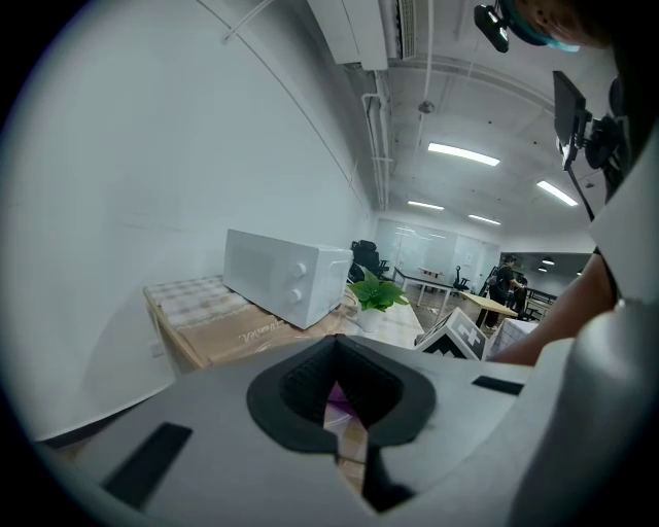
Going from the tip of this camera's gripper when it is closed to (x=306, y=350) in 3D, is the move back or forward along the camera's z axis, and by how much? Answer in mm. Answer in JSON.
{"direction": "back", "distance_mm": 25}

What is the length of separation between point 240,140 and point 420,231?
542.8 centimetres

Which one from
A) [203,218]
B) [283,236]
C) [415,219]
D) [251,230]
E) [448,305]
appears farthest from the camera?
[415,219]

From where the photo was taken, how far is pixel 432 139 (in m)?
2.450

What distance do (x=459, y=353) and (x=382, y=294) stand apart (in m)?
0.358

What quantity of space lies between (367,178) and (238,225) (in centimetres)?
357.7

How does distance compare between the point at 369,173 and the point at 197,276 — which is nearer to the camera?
the point at 197,276

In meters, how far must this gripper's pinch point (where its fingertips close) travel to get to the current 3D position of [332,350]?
0.017

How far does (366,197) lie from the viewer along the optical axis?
394.8cm

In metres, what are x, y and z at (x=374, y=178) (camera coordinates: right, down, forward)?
(1.209, -2.365, 4.013)

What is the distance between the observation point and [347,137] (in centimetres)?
203.2

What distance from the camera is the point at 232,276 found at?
56.7 centimetres

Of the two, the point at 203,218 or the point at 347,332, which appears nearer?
the point at 347,332

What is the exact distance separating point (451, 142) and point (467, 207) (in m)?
2.785

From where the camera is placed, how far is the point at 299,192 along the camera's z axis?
139.4cm

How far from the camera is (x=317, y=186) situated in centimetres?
166.6

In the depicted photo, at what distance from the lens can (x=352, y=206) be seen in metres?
3.078

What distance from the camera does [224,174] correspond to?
2.281 ft

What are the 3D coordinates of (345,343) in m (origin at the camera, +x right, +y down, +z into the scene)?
(0.009, 0.053, 0.094)

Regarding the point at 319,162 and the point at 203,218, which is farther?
the point at 319,162

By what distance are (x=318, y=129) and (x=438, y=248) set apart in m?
5.040

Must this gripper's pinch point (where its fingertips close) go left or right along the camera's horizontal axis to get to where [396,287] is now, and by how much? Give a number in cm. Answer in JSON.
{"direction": "right", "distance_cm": 19.9}

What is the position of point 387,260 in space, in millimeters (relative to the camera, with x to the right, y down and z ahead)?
(1924, -34, 5152)

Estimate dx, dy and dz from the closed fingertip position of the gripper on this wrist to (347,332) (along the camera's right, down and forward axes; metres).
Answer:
(0.044, 0.179, 0.370)

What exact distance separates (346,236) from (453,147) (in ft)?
7.984

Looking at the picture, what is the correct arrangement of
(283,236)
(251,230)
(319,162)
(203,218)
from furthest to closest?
(319,162) → (283,236) → (251,230) → (203,218)

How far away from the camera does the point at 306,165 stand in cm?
136.4
